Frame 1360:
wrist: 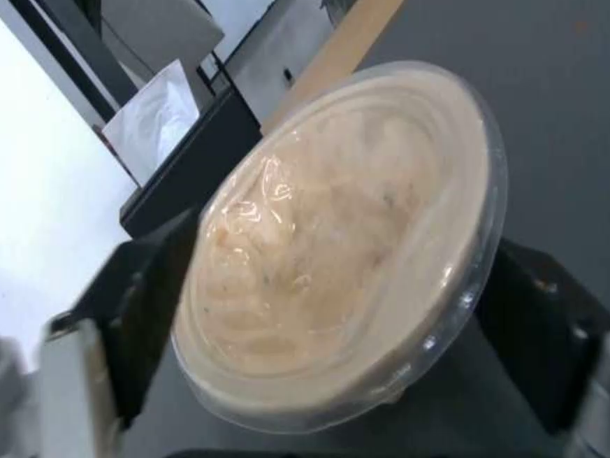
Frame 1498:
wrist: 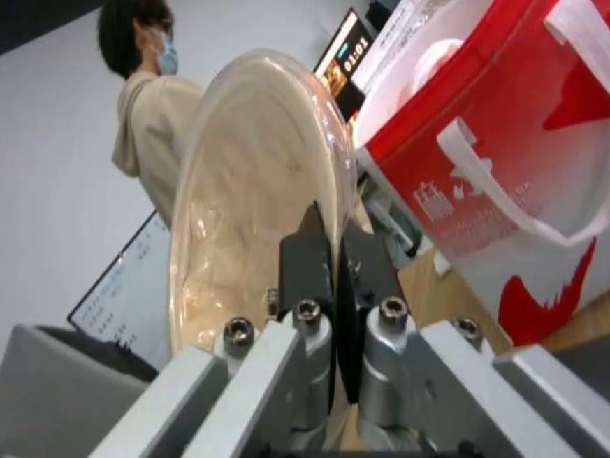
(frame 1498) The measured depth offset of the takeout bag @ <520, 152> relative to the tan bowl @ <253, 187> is eleven centimetres.
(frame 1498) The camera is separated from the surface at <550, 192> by thirty-two centimetres.
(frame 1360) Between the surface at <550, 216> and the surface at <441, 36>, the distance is twenty-three centimetres.
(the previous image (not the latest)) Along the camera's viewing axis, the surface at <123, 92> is sixty-five centimetres out.
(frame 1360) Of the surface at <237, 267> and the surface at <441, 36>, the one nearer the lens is the surface at <237, 267>.
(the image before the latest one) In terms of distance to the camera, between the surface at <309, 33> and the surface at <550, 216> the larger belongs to the surface at <309, 33>.
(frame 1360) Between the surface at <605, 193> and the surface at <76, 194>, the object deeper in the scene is the surface at <76, 194>.
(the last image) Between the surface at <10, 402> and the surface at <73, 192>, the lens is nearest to the surface at <10, 402>.
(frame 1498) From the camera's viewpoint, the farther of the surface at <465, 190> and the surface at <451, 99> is the surface at <465, 190>.
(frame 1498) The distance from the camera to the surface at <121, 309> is two hundred thirty-seven centimetres.
